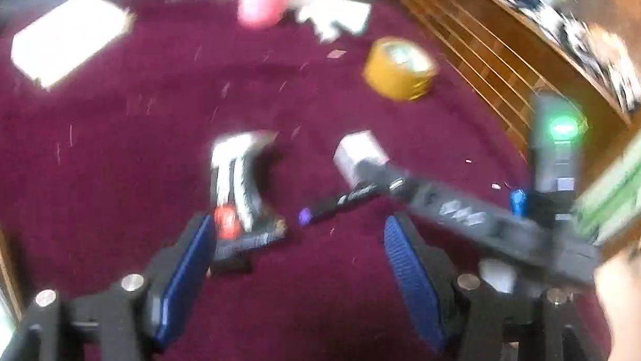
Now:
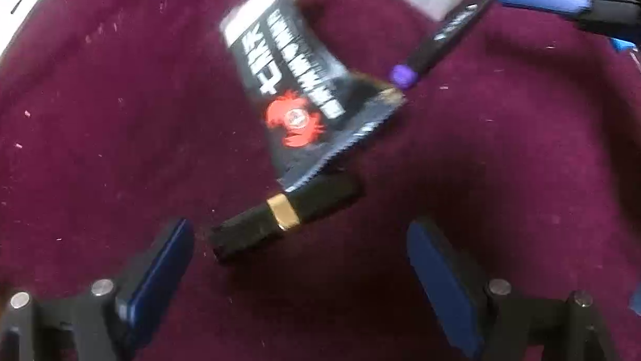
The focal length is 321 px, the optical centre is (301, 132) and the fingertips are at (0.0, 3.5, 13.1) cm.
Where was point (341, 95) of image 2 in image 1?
[253, 219]
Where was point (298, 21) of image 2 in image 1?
[248, 168]
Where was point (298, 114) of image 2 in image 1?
[229, 219]
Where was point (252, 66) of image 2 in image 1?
[218, 182]
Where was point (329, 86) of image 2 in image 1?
[249, 212]
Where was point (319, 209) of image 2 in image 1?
[225, 271]
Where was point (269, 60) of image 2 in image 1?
[227, 183]
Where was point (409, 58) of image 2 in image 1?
[316, 206]
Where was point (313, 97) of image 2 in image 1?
[239, 215]
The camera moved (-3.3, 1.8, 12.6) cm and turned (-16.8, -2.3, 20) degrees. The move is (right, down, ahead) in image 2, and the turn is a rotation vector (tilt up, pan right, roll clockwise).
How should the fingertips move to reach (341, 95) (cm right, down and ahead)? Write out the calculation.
Same point in image 1: (253, 219)
Lens distortion: small
Without the rotation = (253, 219) rotated by (16.8, 2.3, -20) degrees = (283, 133)
Shift in x = 283 − 341 = -58 px
Pixels from centre = 283 − 301 = -18 px
Depth = (focal length × move right − pixels from centre × move ahead) / shift = (321 × (-3.3) − (-18) × 12.6) / (-58) = (-1059.3 − (-226.8)) / (-58) = -832.5 / (-58) = 14.4 cm
Right of the camera = (x − centre x) × depth / focal length = (341 − 301) × 14.4 / 321 = 1.8 cm
Down from the camera = (y − centre y) × depth / focal length = (95 − 132) × 14.4 / 321 = -1.7 cm
From the fingertips = (right, down, depth) − fingertips = (1.8, -1.7, 14.4) − (0.0, 3.5, 13.1) = (1.8, -5.2, 1.3) cm
Between the fingers? no
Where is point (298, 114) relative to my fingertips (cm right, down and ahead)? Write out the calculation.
Same point in image 1: (229, 219)
Lens distortion: small
Without the rotation = (229, 219) rotated by (16.8, 2.3, -20) degrees = (262, 140)
Shift in x = 262 − 298 = -36 px
Pixels from centre = 262 − 301 = -39 px
Depth = (focal length × move right − pixels from centre × move ahead) / shift = (321 × (-3.3) − (-39) × 12.6) / (-36) = (-1059.3 − (-491.4)) / (-36) = -567.9 / (-36) = 15.8 cm
Right of the camera = (x − centre x) × depth / focal length = (298 − 301) × 15.8 / 321 = -0.1 cm
Down from the camera = (y − centre y) × depth / focal length = (114 − 132) × 15.8 / 321 = -0.9 cm
From the fingertips = (right, down, depth) − fingertips = (-0.1, -0.9, 15.8) − (0.0, 3.5, 13.1) = (-0.1, -4.4, 2.7) cm
Between the fingers? no
